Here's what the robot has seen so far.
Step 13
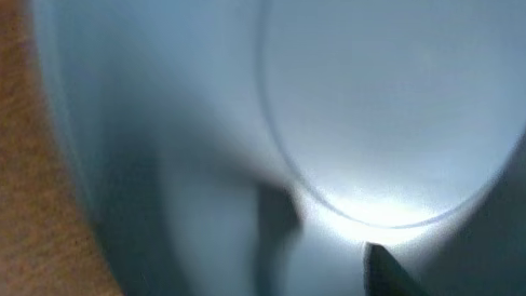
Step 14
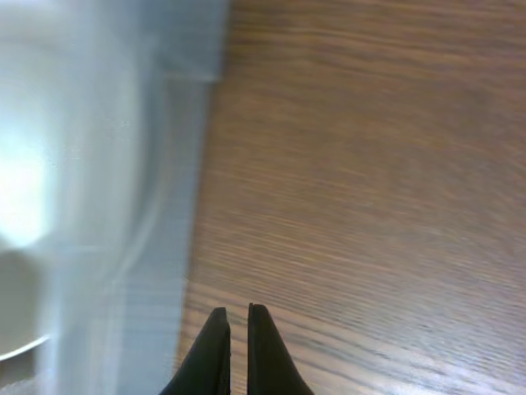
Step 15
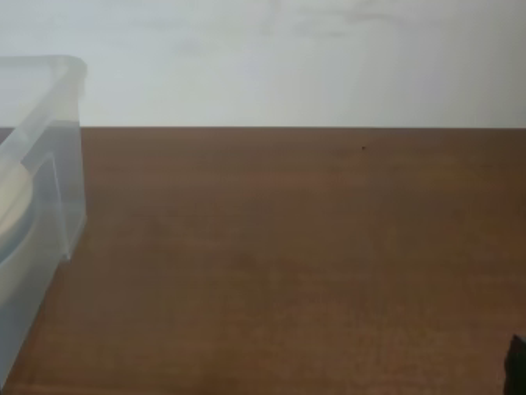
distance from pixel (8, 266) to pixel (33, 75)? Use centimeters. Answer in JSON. {"estimate_cm": 17.8}
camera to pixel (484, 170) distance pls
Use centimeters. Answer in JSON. {"estimate_cm": 53.3}
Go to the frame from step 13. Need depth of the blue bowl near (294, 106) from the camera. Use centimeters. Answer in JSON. {"estimate_cm": 10.0}
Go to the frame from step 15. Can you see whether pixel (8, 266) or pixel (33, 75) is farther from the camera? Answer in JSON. {"estimate": "pixel (33, 75)"}
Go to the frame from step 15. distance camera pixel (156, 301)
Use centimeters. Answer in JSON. {"estimate_cm": 35.3}
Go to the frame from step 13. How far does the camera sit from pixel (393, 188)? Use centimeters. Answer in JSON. {"estimate_cm": 11.3}
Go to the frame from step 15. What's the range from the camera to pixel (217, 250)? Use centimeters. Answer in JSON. {"estimate_cm": 40.7}
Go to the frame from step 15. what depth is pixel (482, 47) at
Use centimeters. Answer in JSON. {"estimate_cm": 57.8}
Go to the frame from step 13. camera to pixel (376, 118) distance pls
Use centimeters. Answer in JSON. {"estimate_cm": 10.8}
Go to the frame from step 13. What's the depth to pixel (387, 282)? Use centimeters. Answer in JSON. {"estimate_cm": 7.3}
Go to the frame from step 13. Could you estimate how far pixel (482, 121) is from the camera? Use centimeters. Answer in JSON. {"estimate_cm": 12.0}
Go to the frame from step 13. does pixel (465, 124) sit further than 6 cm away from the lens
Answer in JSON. {"estimate": true}
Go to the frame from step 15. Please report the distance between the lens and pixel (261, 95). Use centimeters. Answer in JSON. {"estimate_cm": 61.0}
